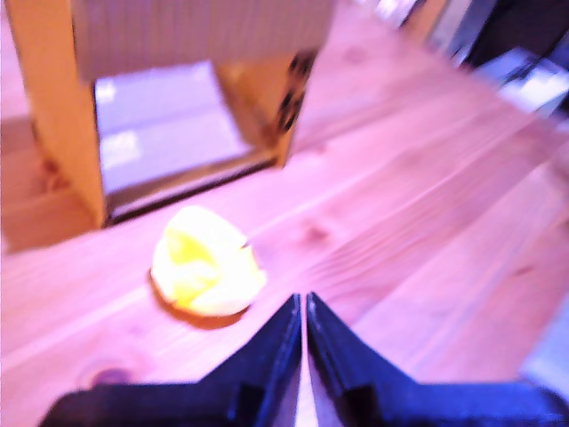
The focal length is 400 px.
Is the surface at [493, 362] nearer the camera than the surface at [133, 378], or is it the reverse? surface at [133, 378]
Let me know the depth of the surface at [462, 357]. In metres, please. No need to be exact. 0.24
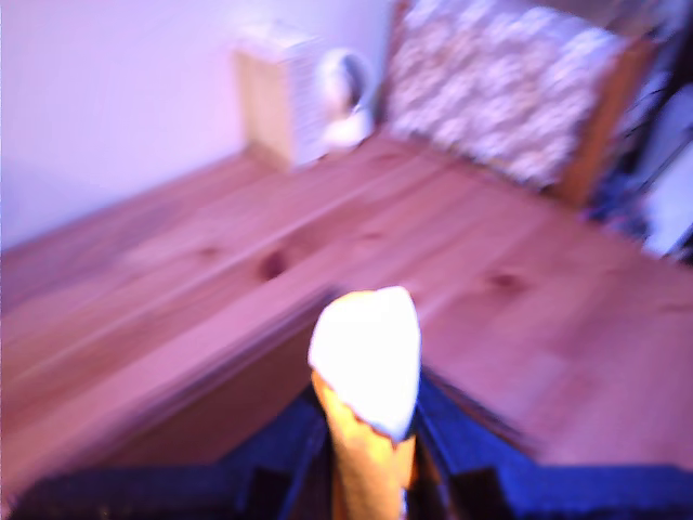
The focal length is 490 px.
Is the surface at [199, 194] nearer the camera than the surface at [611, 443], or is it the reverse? surface at [611, 443]
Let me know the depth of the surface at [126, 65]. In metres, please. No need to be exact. 0.55
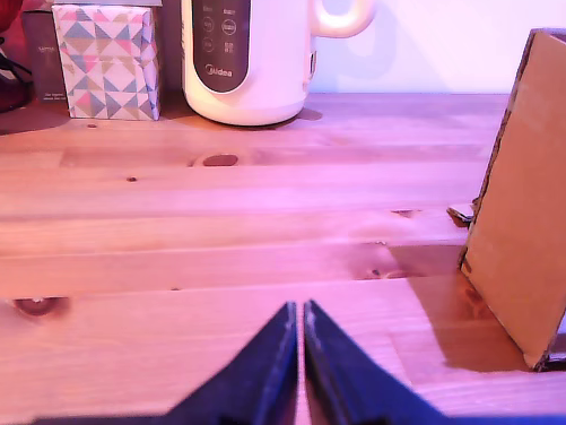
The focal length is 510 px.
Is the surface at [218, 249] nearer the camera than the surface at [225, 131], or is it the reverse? surface at [218, 249]
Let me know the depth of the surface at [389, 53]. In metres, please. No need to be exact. 0.75
